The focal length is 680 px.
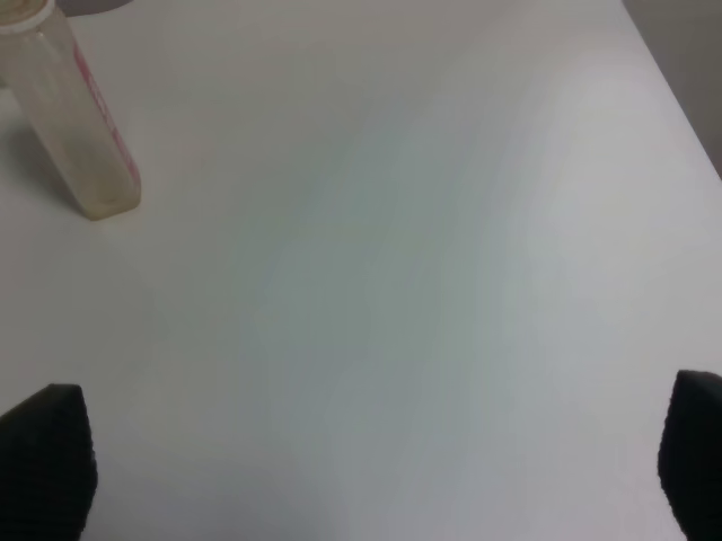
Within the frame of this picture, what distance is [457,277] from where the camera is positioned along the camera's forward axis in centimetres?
40.3

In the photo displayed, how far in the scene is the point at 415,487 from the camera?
32.7 cm

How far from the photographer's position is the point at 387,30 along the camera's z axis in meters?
0.560

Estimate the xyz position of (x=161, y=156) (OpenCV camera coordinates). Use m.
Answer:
(-0.137, -0.083, 0.475)

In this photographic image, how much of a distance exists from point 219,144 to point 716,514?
425mm

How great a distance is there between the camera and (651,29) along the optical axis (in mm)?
593

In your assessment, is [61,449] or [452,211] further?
[452,211]

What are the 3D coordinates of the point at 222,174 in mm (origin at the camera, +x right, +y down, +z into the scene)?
(-92, -69, 462)

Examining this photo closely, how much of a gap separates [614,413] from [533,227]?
0.128 meters

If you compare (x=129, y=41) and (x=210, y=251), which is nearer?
(x=210, y=251)

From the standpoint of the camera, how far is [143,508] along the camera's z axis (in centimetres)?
32.6

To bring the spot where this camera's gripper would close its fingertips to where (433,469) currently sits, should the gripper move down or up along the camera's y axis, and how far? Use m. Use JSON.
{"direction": "down", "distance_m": 0.064}

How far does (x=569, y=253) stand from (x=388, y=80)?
0.665 ft

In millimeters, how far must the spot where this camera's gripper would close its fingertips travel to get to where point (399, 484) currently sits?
220

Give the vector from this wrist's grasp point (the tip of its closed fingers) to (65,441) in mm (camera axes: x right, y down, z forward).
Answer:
(-51, -4, -11)

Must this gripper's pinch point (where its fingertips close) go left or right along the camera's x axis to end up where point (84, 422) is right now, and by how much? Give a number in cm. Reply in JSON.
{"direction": "left", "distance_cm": 5.0}

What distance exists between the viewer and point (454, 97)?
0.505 m

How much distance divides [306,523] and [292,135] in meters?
0.273

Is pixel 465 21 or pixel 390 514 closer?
pixel 390 514

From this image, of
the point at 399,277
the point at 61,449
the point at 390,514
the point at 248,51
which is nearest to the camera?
the point at 61,449

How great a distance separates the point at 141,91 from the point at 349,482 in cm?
34.5

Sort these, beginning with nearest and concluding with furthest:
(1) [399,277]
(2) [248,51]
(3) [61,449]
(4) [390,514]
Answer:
1. (3) [61,449]
2. (4) [390,514]
3. (1) [399,277]
4. (2) [248,51]

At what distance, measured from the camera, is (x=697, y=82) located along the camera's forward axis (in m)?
0.587

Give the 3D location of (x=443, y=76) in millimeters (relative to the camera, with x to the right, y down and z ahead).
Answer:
(65, -152, 521)

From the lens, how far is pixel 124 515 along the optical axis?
12.79 inches

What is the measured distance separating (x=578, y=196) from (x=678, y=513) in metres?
0.345

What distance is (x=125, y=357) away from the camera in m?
0.377
